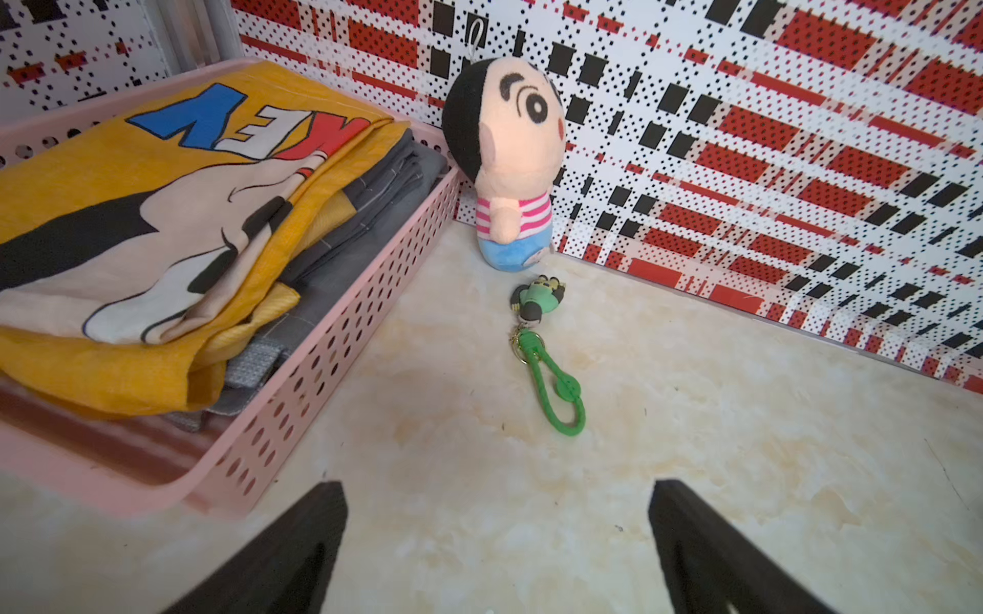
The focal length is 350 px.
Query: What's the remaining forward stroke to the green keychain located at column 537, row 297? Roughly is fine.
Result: approximately 23 cm
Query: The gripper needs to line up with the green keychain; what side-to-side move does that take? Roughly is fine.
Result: right by 4 cm
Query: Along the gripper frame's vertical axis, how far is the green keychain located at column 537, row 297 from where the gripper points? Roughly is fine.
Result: down by 6 cm
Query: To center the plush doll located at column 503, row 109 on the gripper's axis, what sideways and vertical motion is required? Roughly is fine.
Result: right by 1 cm / up by 9 cm
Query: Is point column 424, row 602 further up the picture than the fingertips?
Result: no
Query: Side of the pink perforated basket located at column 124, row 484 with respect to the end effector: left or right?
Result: left
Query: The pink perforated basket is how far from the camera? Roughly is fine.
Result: approximately 12 cm
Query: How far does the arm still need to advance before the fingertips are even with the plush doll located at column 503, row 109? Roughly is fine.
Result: approximately 22 cm
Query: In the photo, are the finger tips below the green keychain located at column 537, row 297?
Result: yes
